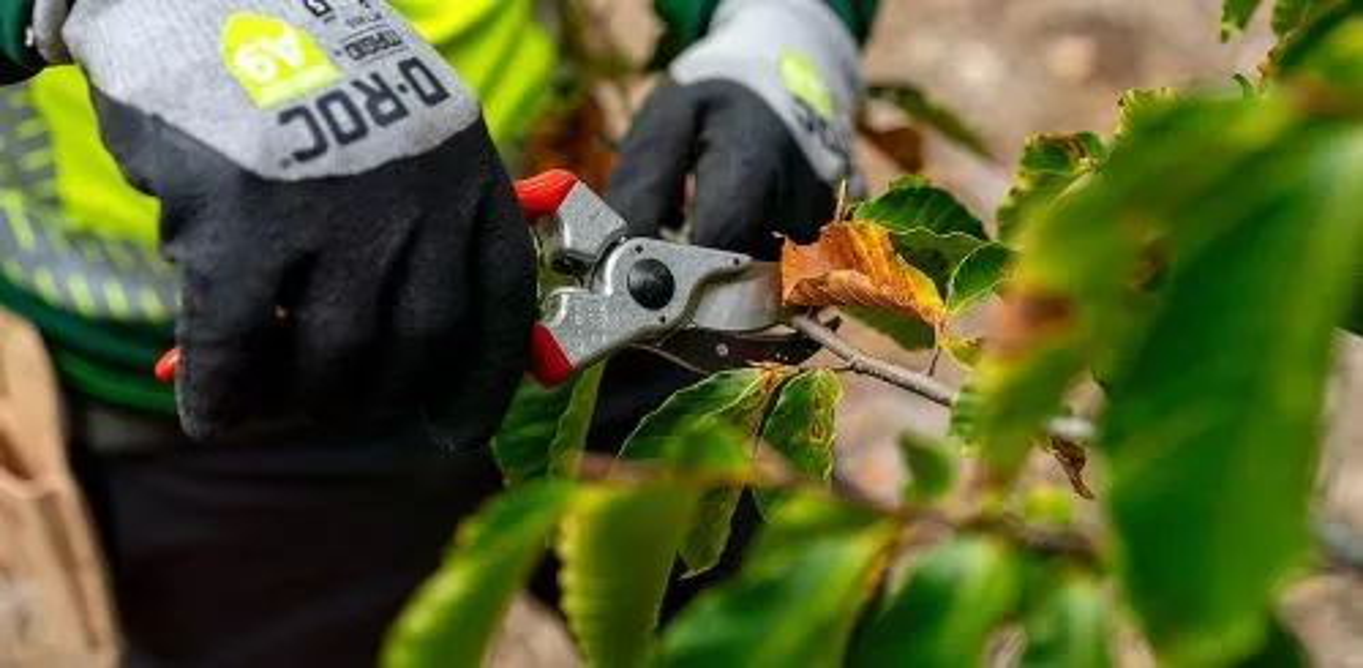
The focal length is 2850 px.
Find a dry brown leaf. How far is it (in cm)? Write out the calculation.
Pixel: (857, 274)
Edges: (783, 254), (944, 304)
Size in pixels = sqrt((944 - 783)^2 + (304 - 254)^2) = 169 px
True size ≈ 5.0 cm
Depth = focal length * true size / size in pixels = 2850 * 5.0 / 169 = 84.3 cm
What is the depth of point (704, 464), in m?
0.60
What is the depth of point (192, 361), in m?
0.86
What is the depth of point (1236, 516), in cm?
52.3
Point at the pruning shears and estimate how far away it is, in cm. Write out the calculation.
Pixel: (641, 295)
Edges: (173, 350), (794, 312)
Size in pixels = sqrt((794 - 173)^2 + (350 - 312)^2) = 622 px
True size ≈ 19.9 cm
Depth = focal length * true size / size in pixels = 2850 * 19.9 / 622 = 91.2 cm
